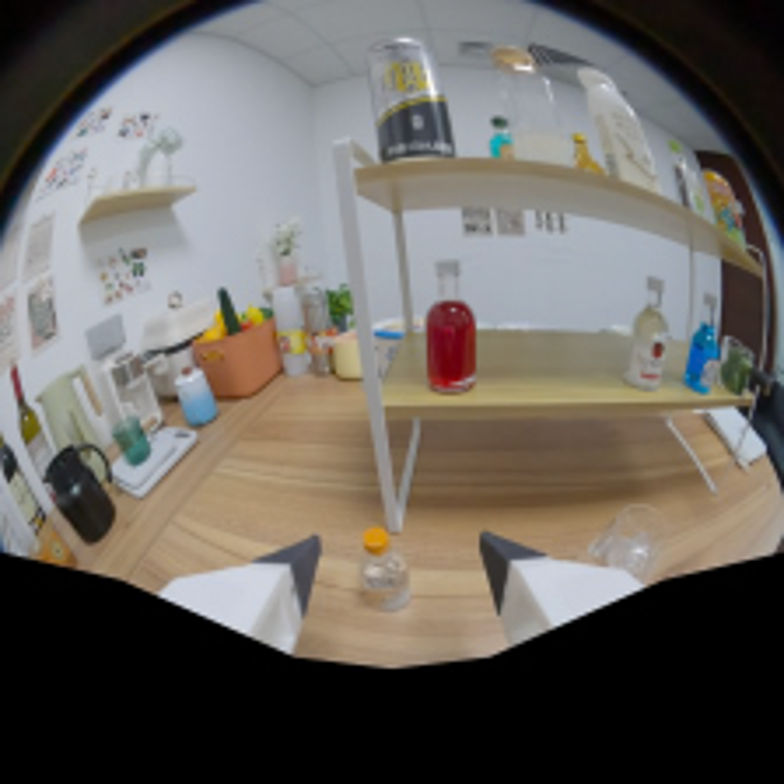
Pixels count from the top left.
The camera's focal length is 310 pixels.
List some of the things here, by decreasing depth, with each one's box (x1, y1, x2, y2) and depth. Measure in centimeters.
- orange basket: [192, 318, 284, 399], 61.0 cm
- blue white bottle: [175, 368, 217, 427], 53.2 cm
- white digital scale: [112, 427, 196, 497], 44.1 cm
- wooden two-tier shelf: [336, 140, 763, 532], 25.0 cm
- red liquid bottle: [427, 259, 476, 392], 21.0 cm
- small glass bottle: [360, 528, 410, 612], 19.2 cm

